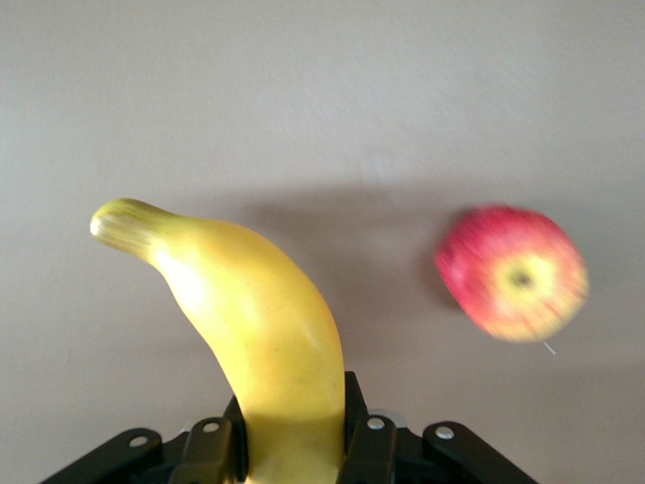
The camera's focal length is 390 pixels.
Seen from the camera, which is farther off, the banana near [262, 324] or the point at [492, 387]?
Answer: point at [492, 387]
If I'm looking through this camera, how far away is the point at [298, 39]? Answer in inches. No need to be exact. Digits only.
Answer: 9
How far back from the lens is the point at [587, 178]? Answer in inches. No need to be exact. Digits only.
Answer: 9
Tell me if the point at [113, 340] is nearer to the camera than 4 inches. True or false?
Answer: false
